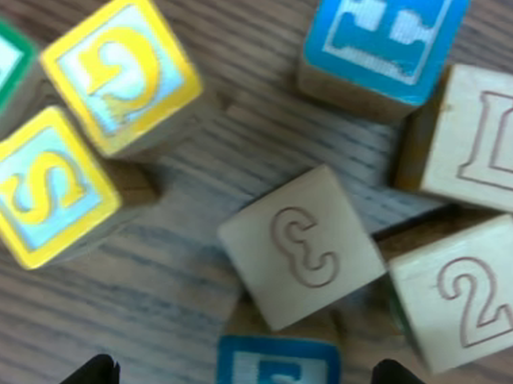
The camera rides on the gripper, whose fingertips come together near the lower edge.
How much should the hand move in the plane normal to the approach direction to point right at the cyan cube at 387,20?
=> 2.9 cm right / 7.1 cm up.
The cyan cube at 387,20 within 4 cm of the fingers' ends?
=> Nope.
